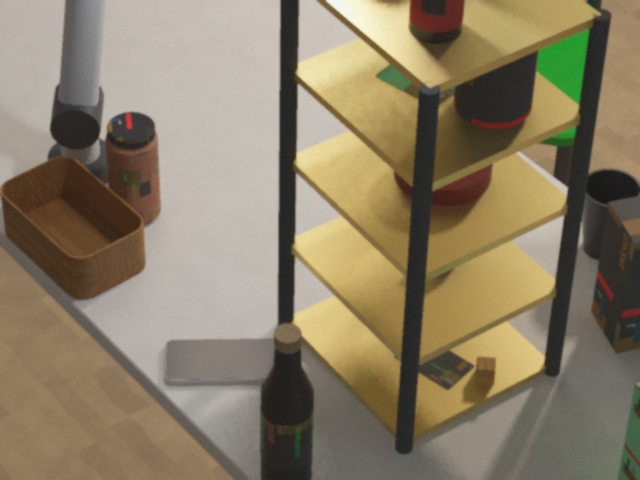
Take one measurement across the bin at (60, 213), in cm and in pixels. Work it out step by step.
True size ≈ 20.5 cm
Edges: (19, 175), (129, 278)
Size in pixels = √((129 − 19)² + (278 − 175)²) = 151 px
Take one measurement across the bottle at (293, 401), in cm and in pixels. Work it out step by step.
True size ≈ 5.9 cm
Edges: (260, 401), (313, 401)
Size in pixels = 313 − 260 = 53 px
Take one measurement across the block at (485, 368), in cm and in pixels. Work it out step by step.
True size ≈ 3.0 cm
Edges: (484, 382), (486, 357)
Size in pixels = √((486 − 484)² + (382 − 357)²) = 25 px
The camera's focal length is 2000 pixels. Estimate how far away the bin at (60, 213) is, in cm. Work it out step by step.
Distance = focal length × true size ÷ size in pixels = 2000 × 20.5 ÷ 151 = 271.5 cm
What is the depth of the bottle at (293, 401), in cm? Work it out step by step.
Distance = focal length × true size ÷ size in pixels = 2000 × 5.9 ÷ 53 = 222.6 cm
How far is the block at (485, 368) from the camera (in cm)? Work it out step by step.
Distance = focal length × true size ÷ size in pixels = 2000 × 3.0 ÷ 25 = 240.0 cm
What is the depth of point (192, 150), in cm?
275.2
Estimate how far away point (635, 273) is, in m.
2.388
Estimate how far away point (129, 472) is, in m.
3.529
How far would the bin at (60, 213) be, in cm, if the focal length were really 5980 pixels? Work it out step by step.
Distance = focal length × true size ÷ size in pixels = 5980 × 20.5 ÷ 151 = 811.9 cm
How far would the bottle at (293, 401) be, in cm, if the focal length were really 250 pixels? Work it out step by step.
Distance = focal length × true size ÷ size in pixels = 250 × 5.9 ÷ 53 = 27.8 cm
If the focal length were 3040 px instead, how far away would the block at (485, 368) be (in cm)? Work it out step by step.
Distance = focal length × true size ÷ size in pixels = 3040 × 3.0 ÷ 25 = 364.8 cm
